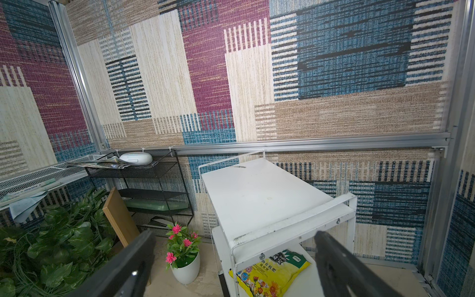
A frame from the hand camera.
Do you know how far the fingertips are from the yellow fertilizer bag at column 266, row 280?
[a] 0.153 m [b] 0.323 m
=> b
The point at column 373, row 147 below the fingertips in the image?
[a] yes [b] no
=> b
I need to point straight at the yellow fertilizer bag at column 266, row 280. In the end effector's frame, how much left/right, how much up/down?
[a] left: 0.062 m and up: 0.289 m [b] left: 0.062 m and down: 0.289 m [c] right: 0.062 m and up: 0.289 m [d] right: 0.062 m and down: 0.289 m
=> d
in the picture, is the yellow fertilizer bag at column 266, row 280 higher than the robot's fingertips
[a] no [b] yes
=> a
